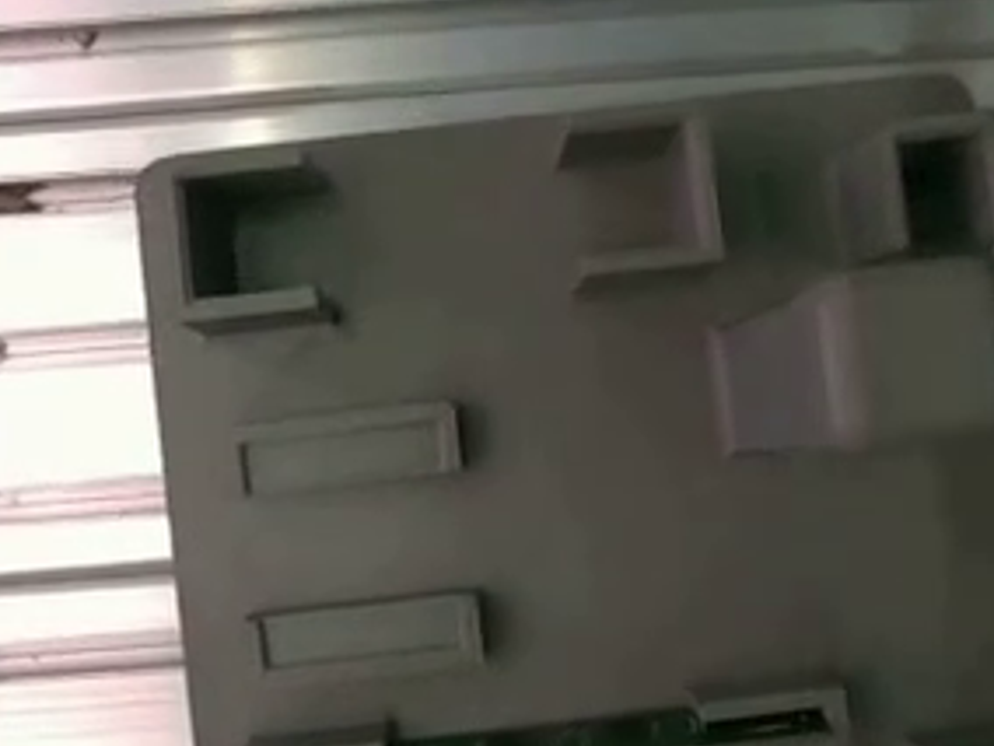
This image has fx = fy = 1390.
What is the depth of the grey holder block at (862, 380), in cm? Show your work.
Actual size ≈ 2.7 cm
Opposite edges: (845, 274), (874, 447)
Apparent size = √((874 - 845)² + (447 - 274)²) = 175 px
Depth = focal length × actual size / apparent size = 1390 × 2.7 / 175 = 21.4 cm
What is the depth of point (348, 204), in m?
0.353
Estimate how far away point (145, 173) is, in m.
0.351
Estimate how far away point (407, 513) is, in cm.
34.8
